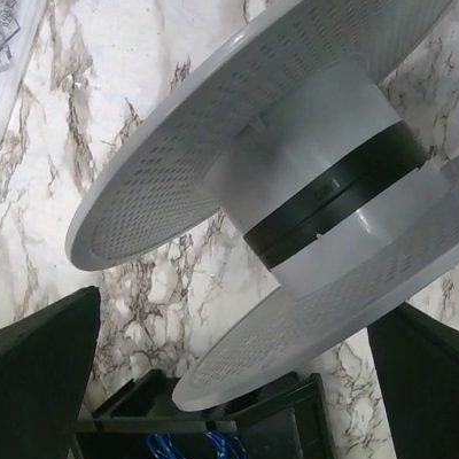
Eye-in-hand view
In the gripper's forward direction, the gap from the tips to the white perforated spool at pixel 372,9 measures 48 mm.
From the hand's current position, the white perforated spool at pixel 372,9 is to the right.
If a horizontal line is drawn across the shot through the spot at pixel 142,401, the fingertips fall above it.
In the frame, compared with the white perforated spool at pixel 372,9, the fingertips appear lower.
